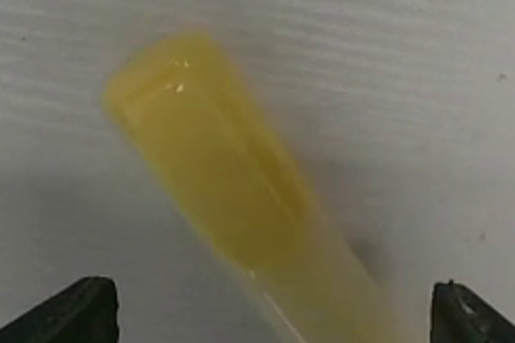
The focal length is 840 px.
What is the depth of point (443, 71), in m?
0.166
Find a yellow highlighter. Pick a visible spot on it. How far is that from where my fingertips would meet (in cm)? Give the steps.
Where the fingertips would meet: pixel (269, 296), depth ~ 14.9 cm
Yellow highlighter: pixel (262, 226), depth ~ 15.9 cm
Ahead = object depth - fingertip depth = 15.9 - 14.9 = 1.0 cm
Right of the fingertips ~ -0.2 cm
Down from the fingertips ~ -1.2 cm
Total distance = sqrt(ahead**2 + right**2 + down**2) = sqrt(1.0**2 + (-0.2)**2 + (-1.2)**2) = 1.6 cm
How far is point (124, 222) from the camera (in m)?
0.172
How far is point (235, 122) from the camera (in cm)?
15.4
